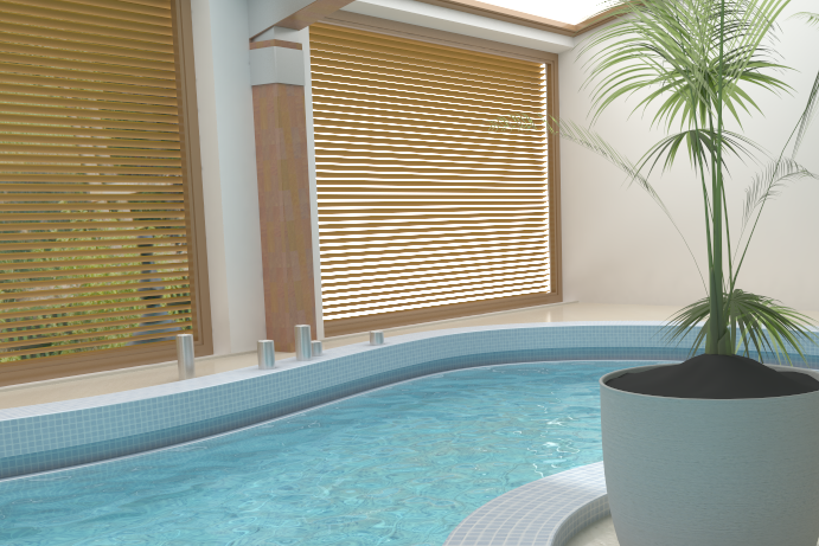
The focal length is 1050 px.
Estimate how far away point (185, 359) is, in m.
7.325
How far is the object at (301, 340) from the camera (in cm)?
770.4
